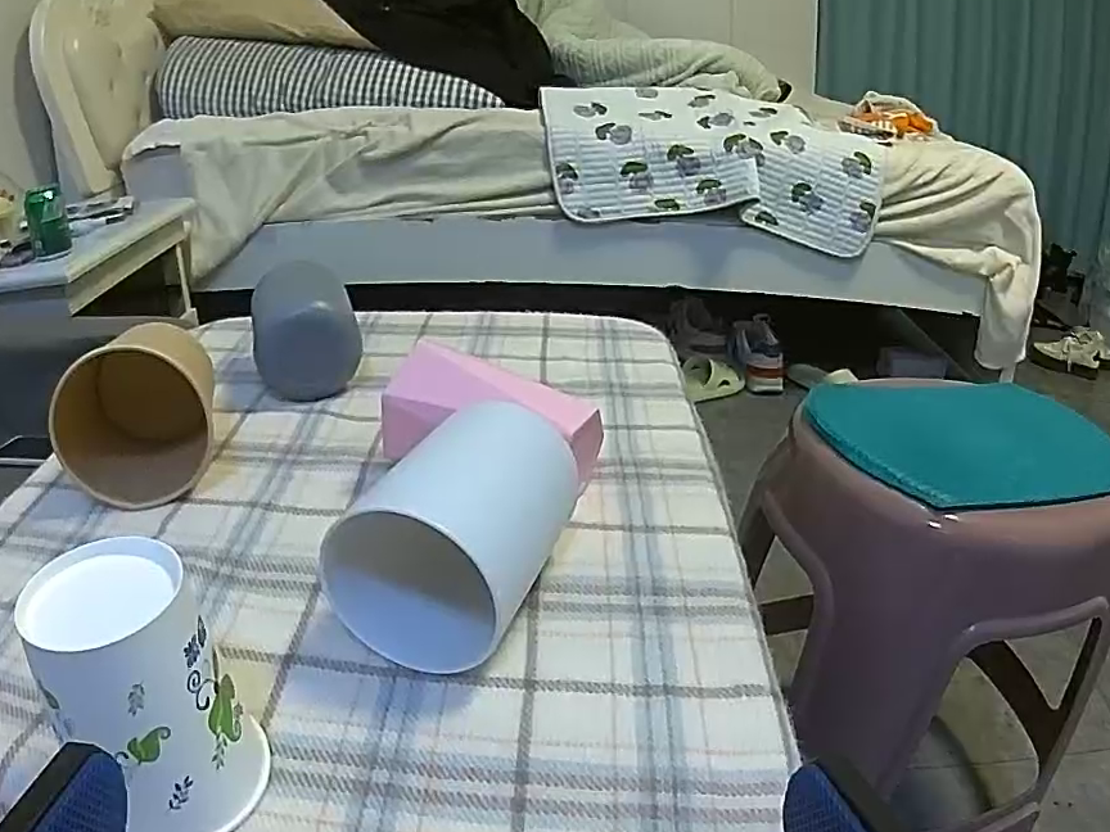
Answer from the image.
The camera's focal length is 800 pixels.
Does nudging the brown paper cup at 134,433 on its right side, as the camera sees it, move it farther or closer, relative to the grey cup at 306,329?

farther

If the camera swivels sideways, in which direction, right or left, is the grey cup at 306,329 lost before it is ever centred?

right

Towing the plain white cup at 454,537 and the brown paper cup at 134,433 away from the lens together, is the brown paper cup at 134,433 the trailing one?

no

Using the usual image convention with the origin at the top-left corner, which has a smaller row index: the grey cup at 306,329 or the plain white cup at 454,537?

the grey cup

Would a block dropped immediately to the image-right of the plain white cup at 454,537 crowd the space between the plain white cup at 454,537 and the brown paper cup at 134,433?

no

